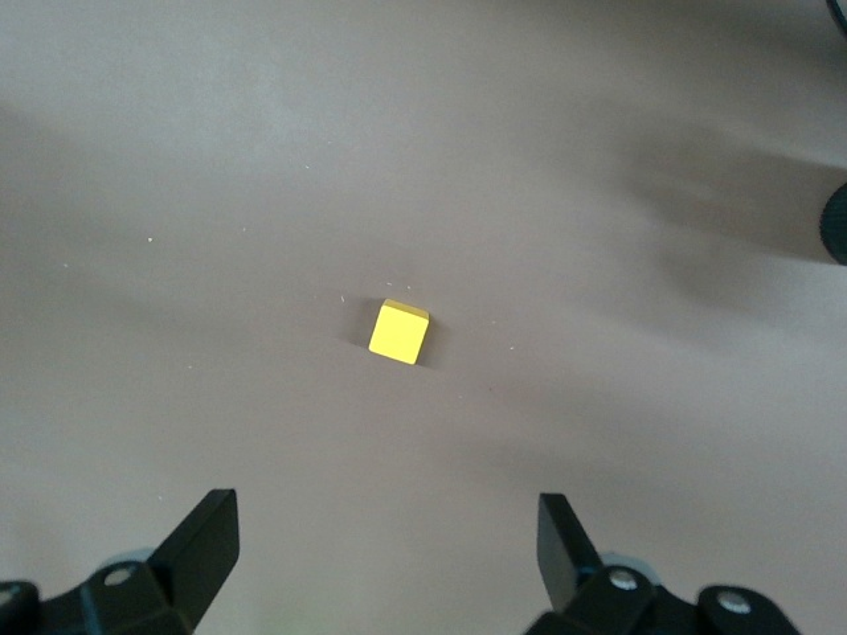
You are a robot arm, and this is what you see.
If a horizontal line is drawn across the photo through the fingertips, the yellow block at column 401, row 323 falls above it.
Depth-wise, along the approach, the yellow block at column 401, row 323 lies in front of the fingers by 355mm.
